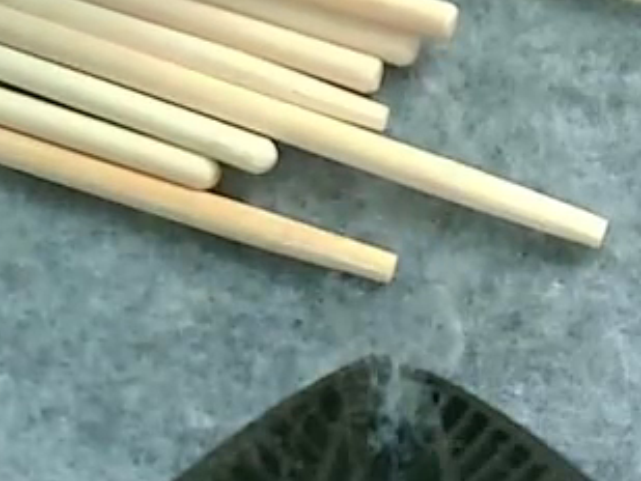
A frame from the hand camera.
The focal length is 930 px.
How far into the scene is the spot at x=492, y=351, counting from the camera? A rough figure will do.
about 5 in
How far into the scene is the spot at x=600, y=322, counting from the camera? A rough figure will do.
about 5 in
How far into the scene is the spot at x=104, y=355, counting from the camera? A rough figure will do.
about 6 in
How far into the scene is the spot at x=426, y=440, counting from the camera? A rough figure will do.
about 4 in
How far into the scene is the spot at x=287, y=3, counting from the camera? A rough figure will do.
about 6 in
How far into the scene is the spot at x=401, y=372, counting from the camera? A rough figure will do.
about 5 in
